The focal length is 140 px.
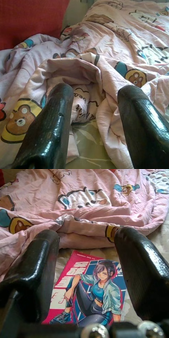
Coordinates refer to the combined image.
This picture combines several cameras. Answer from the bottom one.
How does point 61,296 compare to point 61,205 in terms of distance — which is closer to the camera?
point 61,296

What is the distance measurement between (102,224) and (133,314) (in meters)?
0.214

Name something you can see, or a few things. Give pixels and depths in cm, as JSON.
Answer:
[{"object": "teal jacket", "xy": [111, 293], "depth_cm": 29.9}]

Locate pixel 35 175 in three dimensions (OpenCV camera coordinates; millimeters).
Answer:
(-232, -364, 669)

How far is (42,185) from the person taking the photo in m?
0.589

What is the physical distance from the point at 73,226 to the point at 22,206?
25.3 centimetres

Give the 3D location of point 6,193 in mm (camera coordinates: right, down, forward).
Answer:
(-307, -235, 561)

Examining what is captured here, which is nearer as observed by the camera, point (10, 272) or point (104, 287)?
point (10, 272)

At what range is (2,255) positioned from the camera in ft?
0.986

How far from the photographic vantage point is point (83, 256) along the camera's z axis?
36.1 centimetres

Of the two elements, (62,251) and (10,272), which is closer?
(10,272)

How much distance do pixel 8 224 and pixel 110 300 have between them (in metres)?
0.315

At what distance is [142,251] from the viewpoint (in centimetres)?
6.4

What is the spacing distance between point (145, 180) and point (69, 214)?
426 millimetres

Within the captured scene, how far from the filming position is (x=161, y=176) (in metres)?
0.650

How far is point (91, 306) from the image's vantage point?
0.280 meters

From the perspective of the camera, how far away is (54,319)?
266 millimetres

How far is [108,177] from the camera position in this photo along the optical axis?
61.9cm
